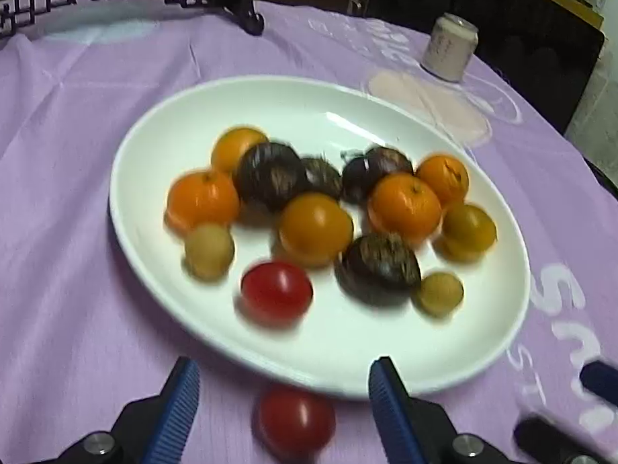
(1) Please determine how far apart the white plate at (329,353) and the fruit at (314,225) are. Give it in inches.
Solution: Roughly 2.4 inches
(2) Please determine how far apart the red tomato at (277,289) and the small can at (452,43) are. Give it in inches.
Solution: Roughly 18.8 inches
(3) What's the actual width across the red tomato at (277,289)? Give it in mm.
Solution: Roughly 31 millimeters
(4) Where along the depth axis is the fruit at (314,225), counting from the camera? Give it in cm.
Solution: Roughly 20.1 centimeters
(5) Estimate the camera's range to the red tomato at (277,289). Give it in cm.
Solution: Roughly 17.9 centimeters
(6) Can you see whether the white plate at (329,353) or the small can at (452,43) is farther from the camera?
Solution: The small can
